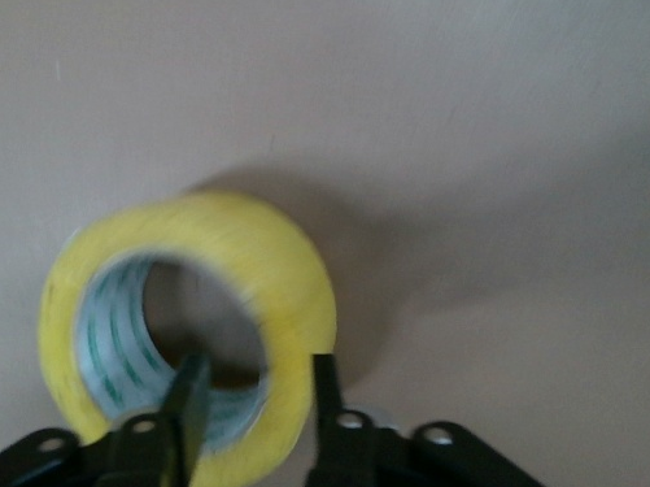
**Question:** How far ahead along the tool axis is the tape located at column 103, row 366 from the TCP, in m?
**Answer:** approximately 0.029 metres

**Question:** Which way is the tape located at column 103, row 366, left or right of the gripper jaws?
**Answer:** left

